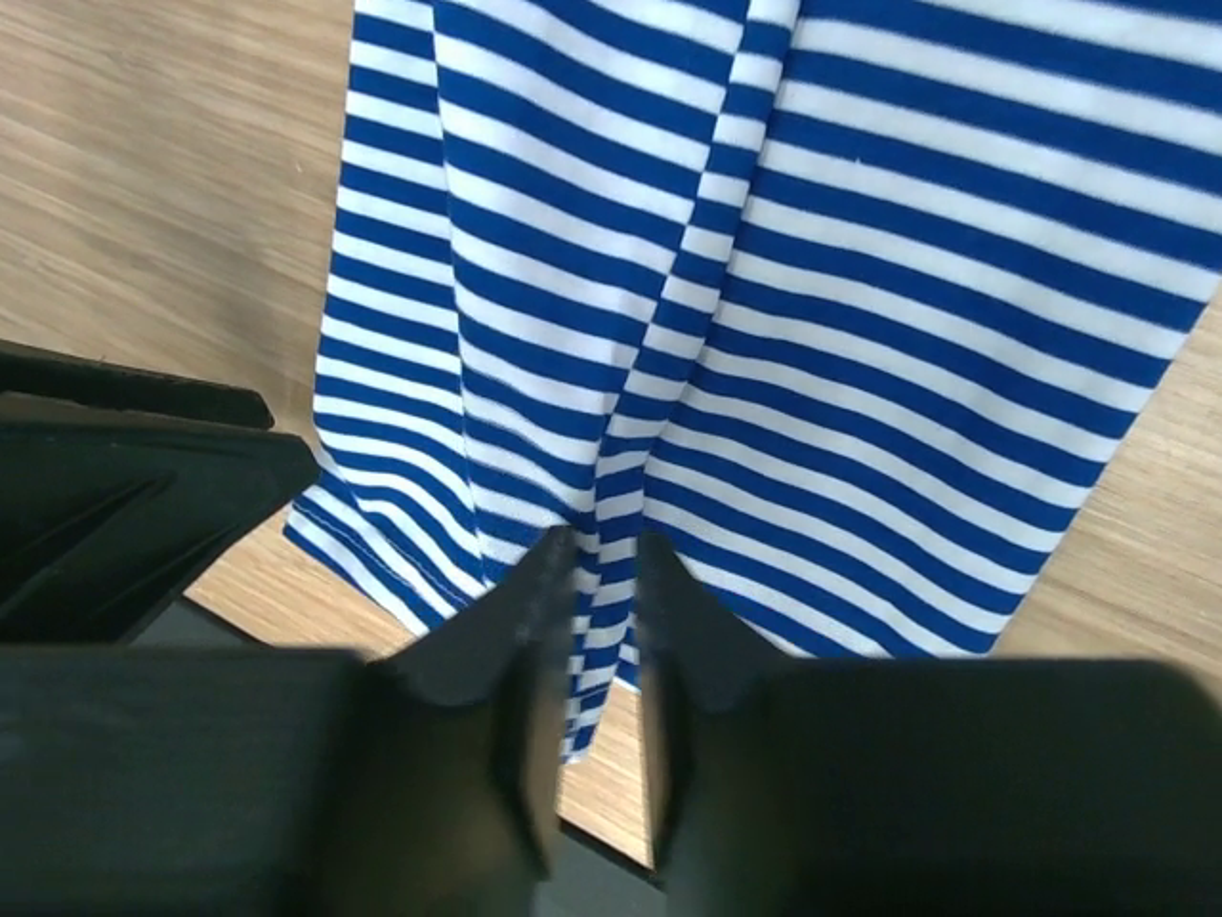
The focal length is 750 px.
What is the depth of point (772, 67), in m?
0.123
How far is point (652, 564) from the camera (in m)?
0.123
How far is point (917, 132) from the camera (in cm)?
12.2
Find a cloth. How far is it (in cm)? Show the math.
Location: (816, 291)
Opposite edges: (317, 377), (1158, 377)
Apparent size = 1158 - 317 = 841 px
Actual size ≈ 16.8 cm
Depth = focal length × actual size / apparent size = 750 × 16.8 / 841 = 15.0 cm
